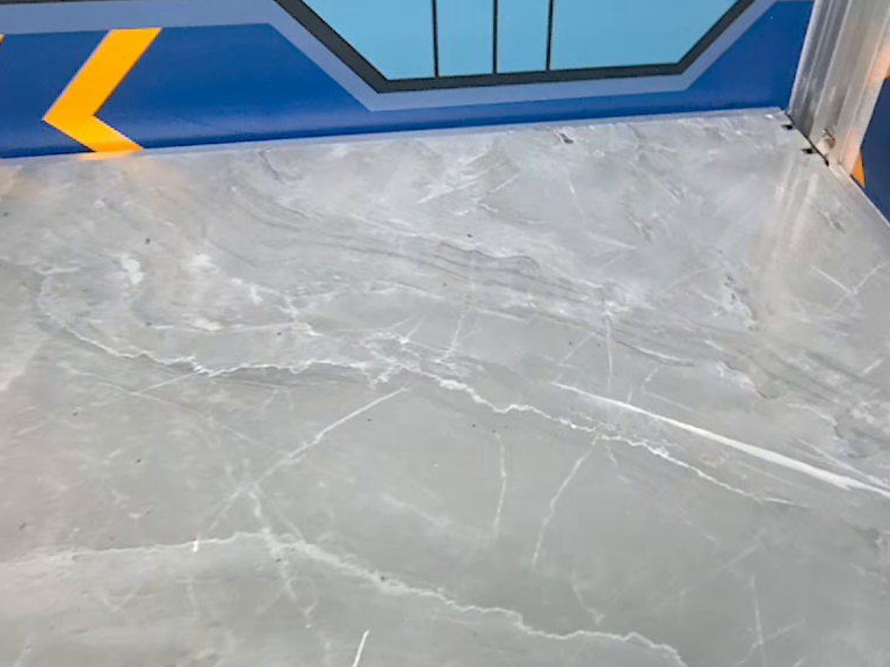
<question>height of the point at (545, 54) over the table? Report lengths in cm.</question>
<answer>2.5</answer>
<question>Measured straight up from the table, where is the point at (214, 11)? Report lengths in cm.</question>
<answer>5.9</answer>
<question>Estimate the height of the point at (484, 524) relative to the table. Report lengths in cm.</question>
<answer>0.0</answer>
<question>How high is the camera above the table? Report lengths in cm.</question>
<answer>24.4</answer>
